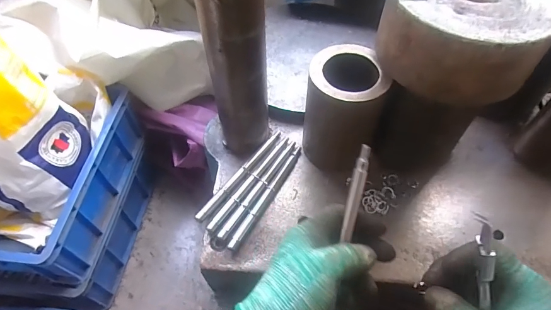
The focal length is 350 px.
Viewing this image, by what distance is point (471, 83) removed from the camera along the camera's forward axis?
30.3 centimetres

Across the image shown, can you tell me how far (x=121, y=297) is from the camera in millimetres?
790

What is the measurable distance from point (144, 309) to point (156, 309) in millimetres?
26

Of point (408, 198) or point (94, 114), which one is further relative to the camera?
point (94, 114)

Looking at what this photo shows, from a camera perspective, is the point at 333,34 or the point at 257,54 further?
the point at 333,34

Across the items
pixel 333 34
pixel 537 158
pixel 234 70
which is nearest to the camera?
pixel 234 70

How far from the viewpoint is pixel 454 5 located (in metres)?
0.299

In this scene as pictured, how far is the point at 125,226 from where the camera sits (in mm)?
850

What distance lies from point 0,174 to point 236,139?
1.481 ft

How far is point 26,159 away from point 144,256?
350 mm

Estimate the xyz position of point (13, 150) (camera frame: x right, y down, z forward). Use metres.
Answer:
(-0.438, -0.007, 0.586)

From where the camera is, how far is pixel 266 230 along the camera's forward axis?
1.356 ft

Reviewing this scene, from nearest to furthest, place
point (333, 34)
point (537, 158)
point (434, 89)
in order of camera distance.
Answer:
point (434, 89) < point (537, 158) < point (333, 34)

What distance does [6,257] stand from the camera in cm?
56.2

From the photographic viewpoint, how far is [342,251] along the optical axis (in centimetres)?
28.8

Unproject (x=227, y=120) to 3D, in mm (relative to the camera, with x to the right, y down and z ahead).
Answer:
(-61, -44, 445)

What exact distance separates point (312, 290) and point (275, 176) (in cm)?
19.8

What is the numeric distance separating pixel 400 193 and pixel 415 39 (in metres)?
0.214

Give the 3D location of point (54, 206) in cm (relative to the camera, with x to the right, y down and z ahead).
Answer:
(-44.2, 10.4, 70.1)

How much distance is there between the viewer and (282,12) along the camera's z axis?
2.070 ft

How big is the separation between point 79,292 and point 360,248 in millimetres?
598

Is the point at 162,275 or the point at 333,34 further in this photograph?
the point at 162,275

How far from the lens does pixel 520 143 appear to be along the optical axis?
47.2 centimetres
